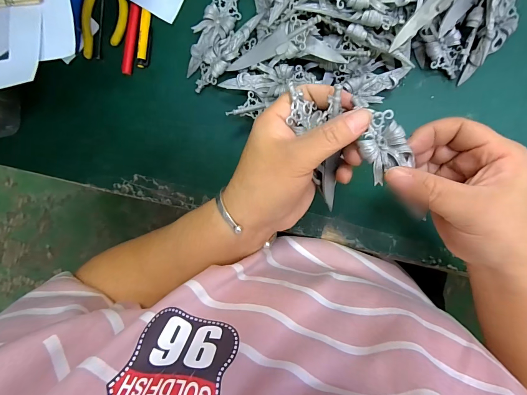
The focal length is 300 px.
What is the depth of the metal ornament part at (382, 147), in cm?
20.2
